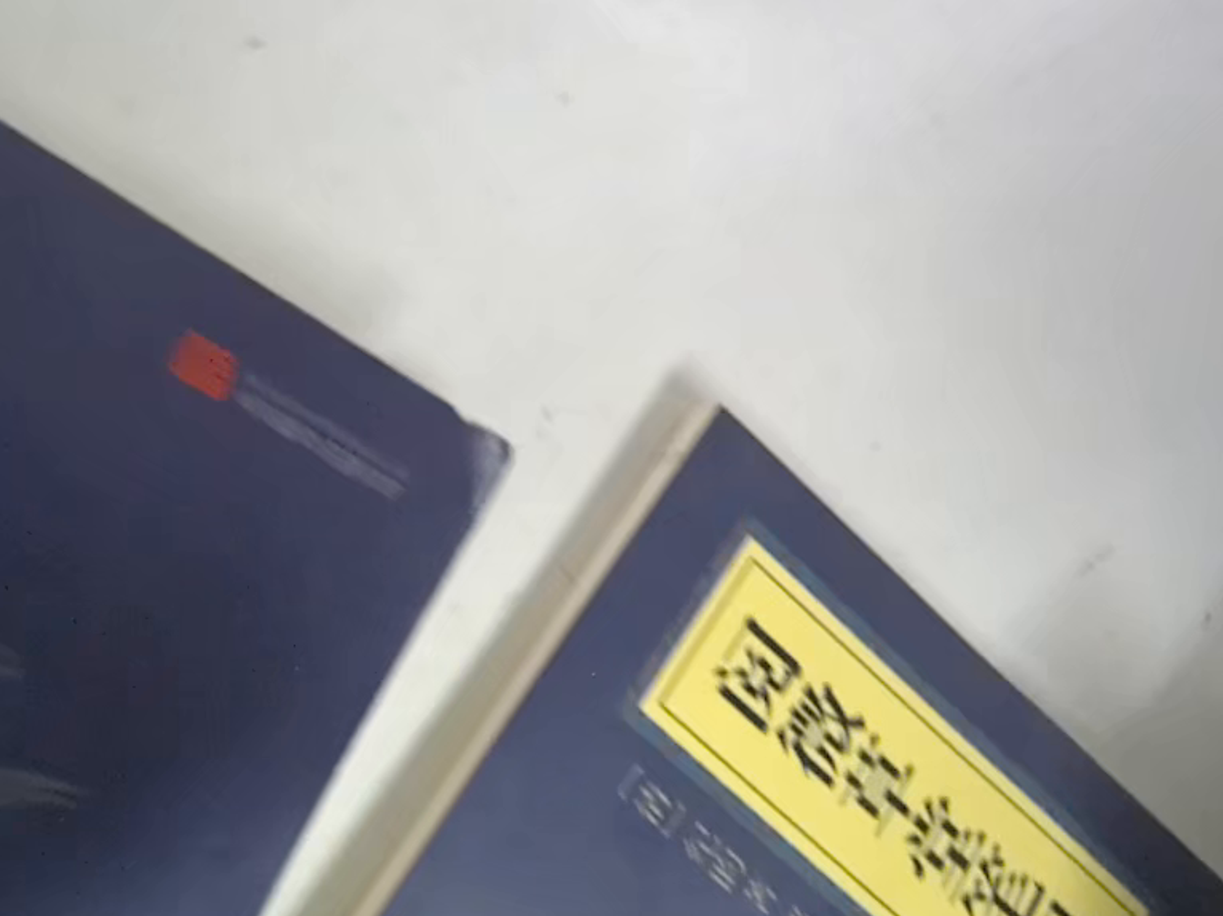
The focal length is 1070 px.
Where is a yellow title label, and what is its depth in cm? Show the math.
Pixel: (786, 707)
Edge pixels: (842, 887), (969, 744)
Size in the image = √((969 − 842)² + (887 − 744)²) = 191 px
Real size ≈ 3.1 cm
Depth = focal length × real size ÷ size in the image = 1070 × 3.1 ÷ 191 = 17.4 cm
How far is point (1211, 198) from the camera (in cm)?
21.1
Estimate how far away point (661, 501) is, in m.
0.166
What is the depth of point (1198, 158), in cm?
21.1
